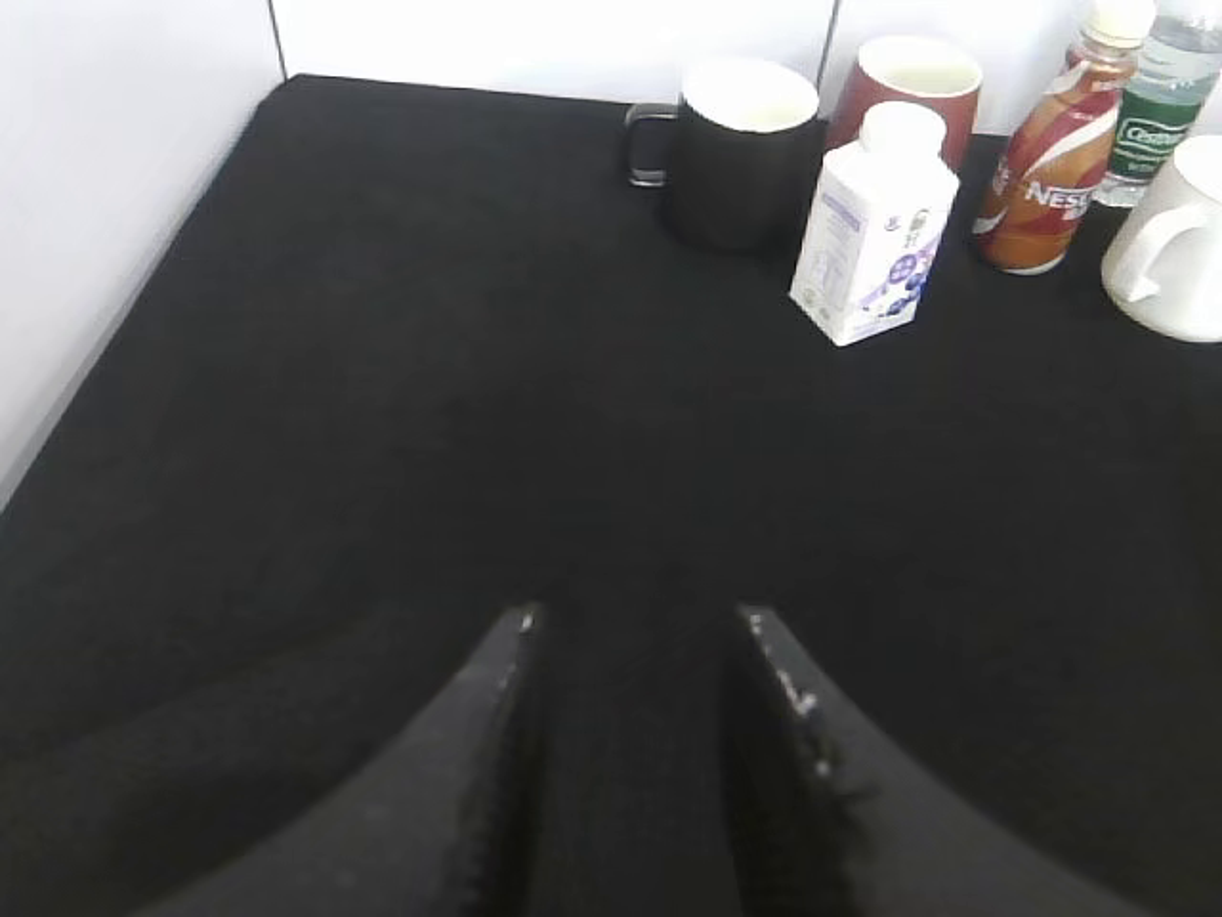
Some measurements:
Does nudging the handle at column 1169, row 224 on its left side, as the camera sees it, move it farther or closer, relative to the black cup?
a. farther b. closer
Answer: a
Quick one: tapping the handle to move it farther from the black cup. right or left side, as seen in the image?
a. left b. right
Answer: a
